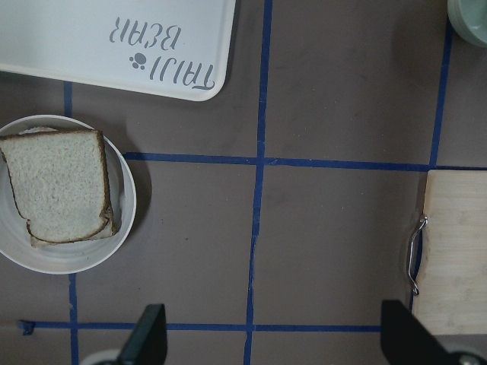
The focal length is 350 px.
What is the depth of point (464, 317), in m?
0.508
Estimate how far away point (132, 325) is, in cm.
49.4
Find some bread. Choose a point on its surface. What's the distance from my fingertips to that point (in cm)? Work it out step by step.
Where the fingertips would meet: at (271, 312), depth ≈ 16.0 cm
Bread: at (58, 174), depth ≈ 42.2 cm
Forward = object depth − fingertip depth = 42.2 − 16.0 = 26.2 cm
Right of the fingertips ≈ -23.9 cm
Down from the fingertips ≈ -6.7 cm
Straight-line distance = √(forward² + right² + down²) = √(26.2² + (-23.9)² + (-6.7)²) = 36.1 cm
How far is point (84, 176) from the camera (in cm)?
42.6
